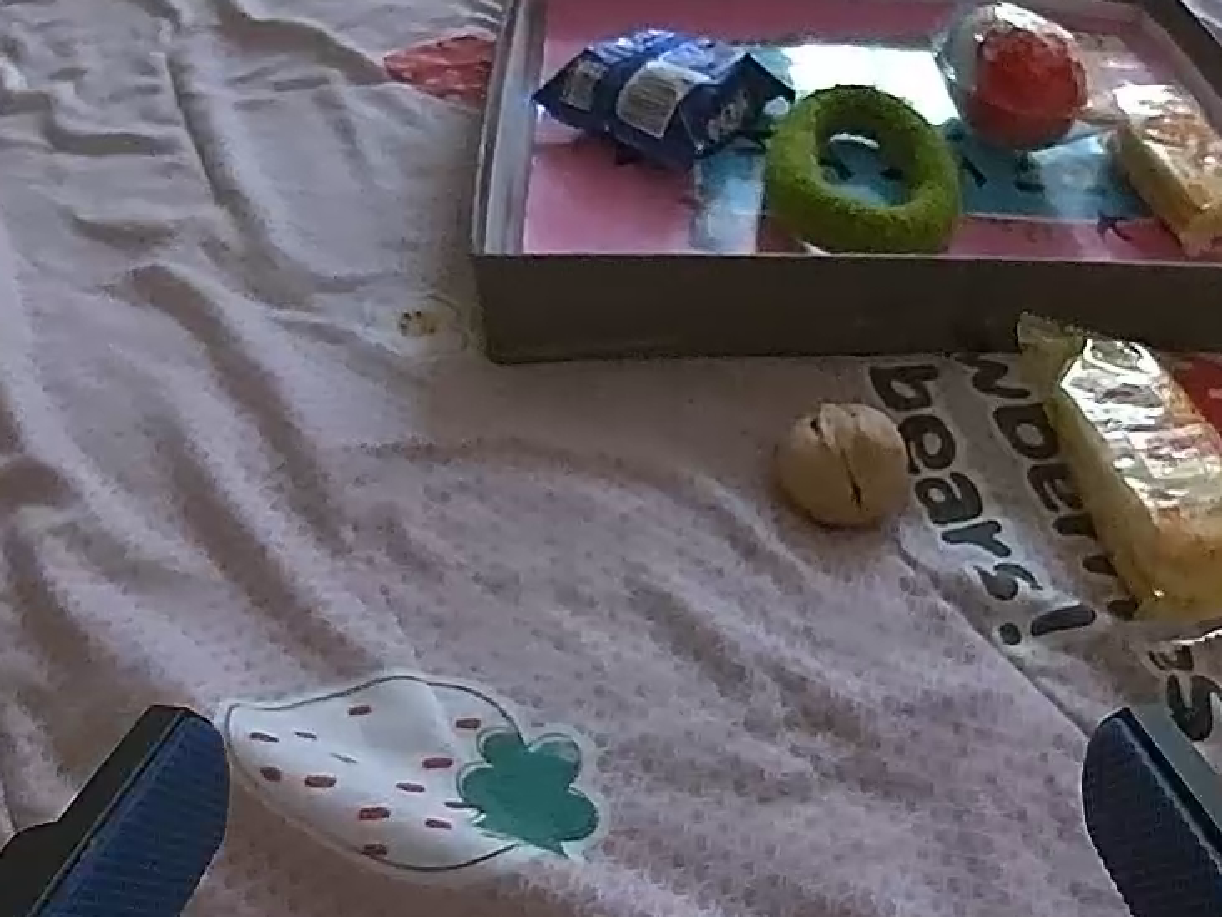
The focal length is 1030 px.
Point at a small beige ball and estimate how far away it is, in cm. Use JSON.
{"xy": [843, 466], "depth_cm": 25.1}
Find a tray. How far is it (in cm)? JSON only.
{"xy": [601, 256], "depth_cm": 27.6}
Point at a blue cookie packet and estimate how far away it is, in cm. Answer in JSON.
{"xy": [666, 97], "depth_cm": 34.0}
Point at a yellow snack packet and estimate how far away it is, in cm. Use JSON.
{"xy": [1186, 526], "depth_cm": 21.9}
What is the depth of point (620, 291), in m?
0.283
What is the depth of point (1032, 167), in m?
0.365
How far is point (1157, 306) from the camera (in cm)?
29.2
